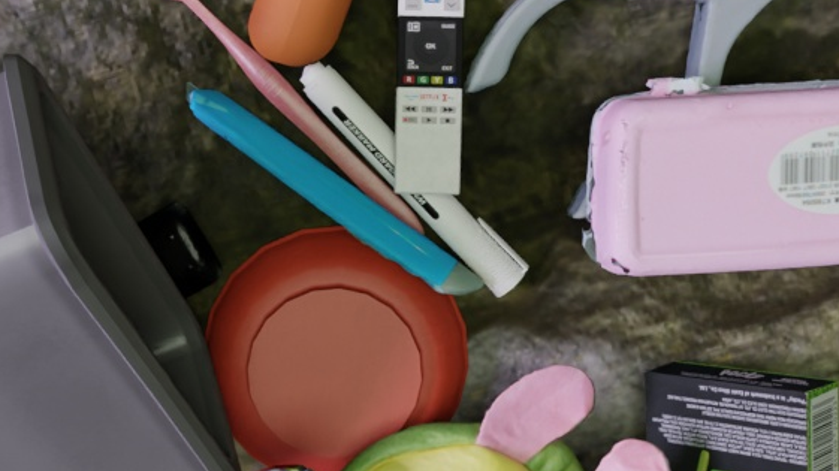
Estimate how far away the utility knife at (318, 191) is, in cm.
59.8
